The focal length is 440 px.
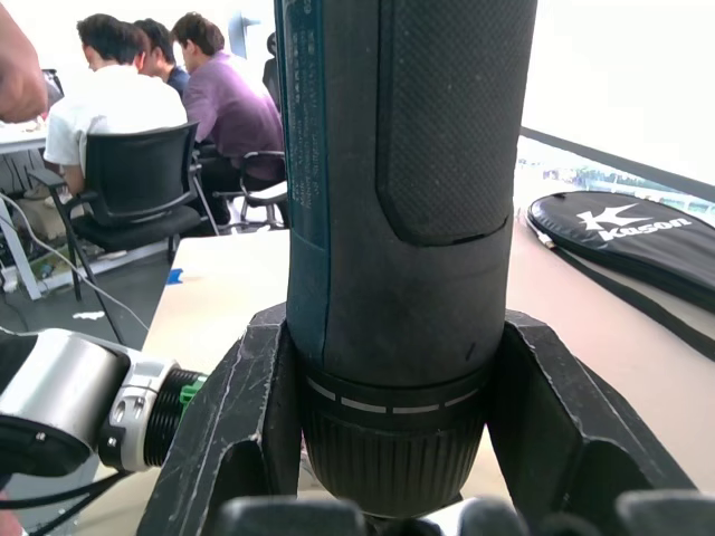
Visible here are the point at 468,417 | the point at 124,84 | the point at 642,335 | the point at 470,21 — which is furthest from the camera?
the point at 124,84

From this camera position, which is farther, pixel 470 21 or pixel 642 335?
pixel 642 335

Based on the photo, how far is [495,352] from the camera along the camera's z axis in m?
0.077

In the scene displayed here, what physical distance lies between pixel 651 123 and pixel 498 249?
3.372 ft

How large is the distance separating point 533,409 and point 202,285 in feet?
1.768

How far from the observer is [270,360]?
68mm

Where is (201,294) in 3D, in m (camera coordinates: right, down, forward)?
(-0.194, 0.034, 0.536)

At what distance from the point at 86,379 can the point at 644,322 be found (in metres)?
0.516

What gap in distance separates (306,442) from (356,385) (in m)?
0.027

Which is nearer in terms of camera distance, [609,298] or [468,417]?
[468,417]

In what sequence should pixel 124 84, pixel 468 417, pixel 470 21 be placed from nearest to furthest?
pixel 470 21, pixel 468 417, pixel 124 84

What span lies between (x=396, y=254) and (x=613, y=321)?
500 millimetres

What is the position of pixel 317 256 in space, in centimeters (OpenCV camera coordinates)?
(-0.6, -0.2, 6.6)

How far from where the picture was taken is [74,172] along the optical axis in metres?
1.467

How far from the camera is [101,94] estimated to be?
4.605 ft

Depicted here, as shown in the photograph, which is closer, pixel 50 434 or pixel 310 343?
pixel 310 343

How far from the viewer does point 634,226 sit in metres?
0.627

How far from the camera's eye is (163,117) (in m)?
1.530

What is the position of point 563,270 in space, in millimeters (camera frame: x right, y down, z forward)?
(272, 5, 583)

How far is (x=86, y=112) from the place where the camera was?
1371 mm

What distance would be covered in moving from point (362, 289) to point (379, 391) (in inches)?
0.70

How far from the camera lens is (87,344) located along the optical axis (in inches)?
10.09

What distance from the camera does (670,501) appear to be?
50 millimetres
